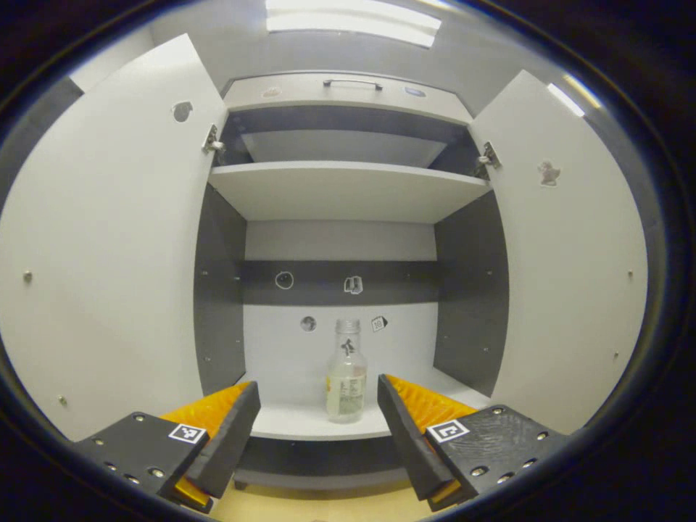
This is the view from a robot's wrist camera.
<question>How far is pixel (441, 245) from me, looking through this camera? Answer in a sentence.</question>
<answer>Along the camera's viewing axis, pixel (441, 245) is 591 millimetres out.</answer>
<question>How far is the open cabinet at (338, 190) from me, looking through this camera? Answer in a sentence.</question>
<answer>Along the camera's viewing axis, the open cabinet at (338, 190) is 416 millimetres out.</answer>
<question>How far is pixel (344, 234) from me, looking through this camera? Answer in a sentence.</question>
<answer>Along the camera's viewing axis, pixel (344, 234) is 591 millimetres out.</answer>
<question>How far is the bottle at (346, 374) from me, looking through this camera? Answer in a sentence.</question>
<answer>Along the camera's viewing axis, the bottle at (346, 374) is 313 millimetres out.</answer>
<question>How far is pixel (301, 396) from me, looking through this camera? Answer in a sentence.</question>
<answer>Along the camera's viewing axis, pixel (301, 396) is 414 millimetres out.</answer>
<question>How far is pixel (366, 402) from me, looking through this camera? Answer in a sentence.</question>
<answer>Along the camera's viewing axis, pixel (366, 402) is 397 millimetres out.</answer>
